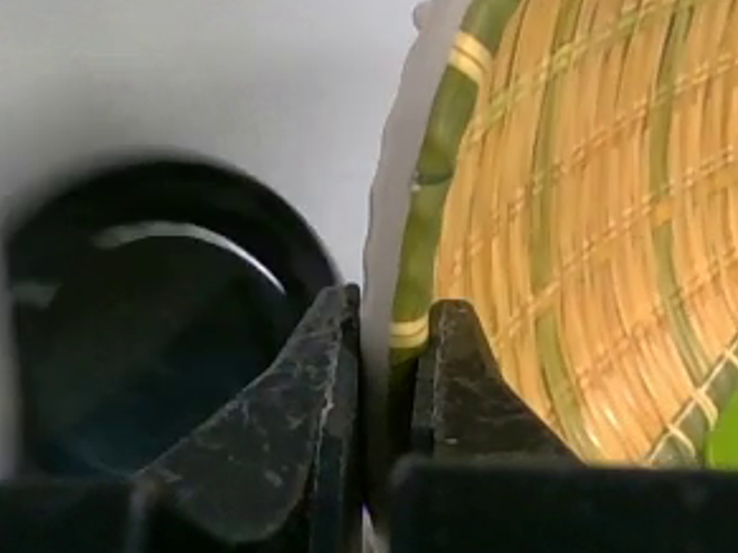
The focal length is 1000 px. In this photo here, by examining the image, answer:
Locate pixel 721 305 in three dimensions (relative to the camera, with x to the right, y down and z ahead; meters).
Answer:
(0.090, 0.007, 0.250)

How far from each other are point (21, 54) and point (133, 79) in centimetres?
4.1

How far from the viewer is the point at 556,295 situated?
0.199 m

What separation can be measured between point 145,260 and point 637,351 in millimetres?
198

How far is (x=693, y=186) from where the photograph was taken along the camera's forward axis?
0.777ft

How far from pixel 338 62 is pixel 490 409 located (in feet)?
1.134

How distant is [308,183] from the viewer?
414 millimetres

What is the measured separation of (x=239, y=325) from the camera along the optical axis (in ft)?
1.268

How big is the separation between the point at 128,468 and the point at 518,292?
21.5cm

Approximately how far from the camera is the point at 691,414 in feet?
0.768

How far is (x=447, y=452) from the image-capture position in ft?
0.285

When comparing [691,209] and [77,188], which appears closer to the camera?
[691,209]

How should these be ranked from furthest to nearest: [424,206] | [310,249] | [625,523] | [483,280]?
1. [310,249]
2. [483,280]
3. [424,206]
4. [625,523]

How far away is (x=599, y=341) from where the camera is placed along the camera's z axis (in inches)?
8.51

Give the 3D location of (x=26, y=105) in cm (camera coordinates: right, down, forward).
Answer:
(-11.8, -6.0, 35.0)

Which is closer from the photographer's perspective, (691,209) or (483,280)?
(483,280)

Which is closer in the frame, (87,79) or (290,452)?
(290,452)

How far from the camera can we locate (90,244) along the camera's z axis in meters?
0.347

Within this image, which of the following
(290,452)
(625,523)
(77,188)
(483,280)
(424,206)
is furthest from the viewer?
(77,188)

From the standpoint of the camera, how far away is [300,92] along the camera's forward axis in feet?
1.357

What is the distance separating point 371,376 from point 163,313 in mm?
260

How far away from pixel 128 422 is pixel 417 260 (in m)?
0.266

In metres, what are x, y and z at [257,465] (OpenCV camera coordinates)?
(-0.009, 0.016, 0.086)
